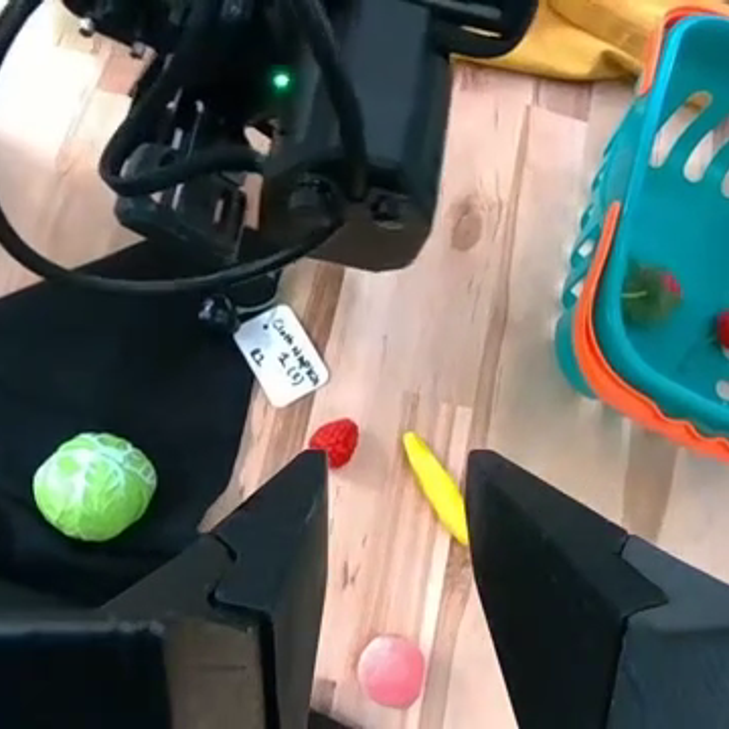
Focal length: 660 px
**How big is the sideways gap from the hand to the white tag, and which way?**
5.2 centimeters left.

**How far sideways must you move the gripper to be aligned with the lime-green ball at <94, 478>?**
12.4 centimeters left.

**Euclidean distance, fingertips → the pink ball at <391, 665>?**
24.1 centimeters.

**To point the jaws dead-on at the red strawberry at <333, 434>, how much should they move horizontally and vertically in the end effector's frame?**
1.9 centimeters left / 9.2 centimeters down.

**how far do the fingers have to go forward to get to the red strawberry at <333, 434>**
21.3 centimeters.

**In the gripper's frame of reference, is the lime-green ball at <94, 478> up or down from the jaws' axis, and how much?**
8.9 centimeters down.

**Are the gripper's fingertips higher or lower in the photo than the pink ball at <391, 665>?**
Higher.

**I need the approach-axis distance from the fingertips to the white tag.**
24.8 centimeters.

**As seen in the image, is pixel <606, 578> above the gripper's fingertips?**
No.

